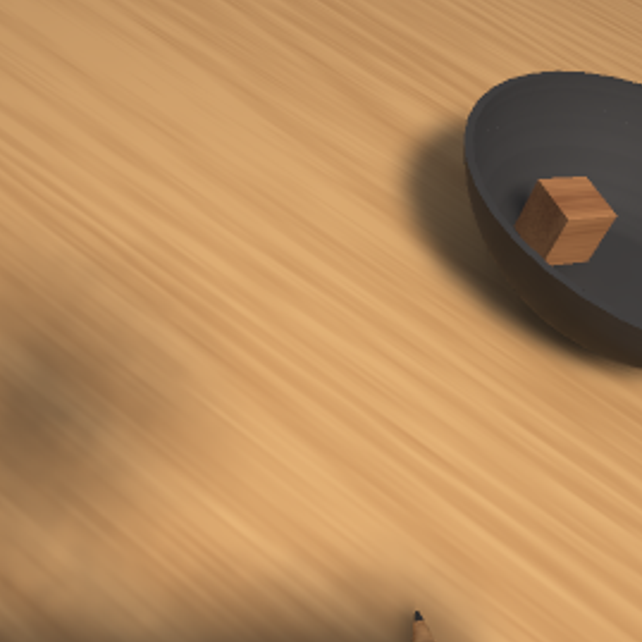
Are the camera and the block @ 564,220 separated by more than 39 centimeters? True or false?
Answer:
False.
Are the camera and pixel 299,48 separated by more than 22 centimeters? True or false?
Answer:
True.
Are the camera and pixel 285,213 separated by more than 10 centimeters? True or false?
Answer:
True.
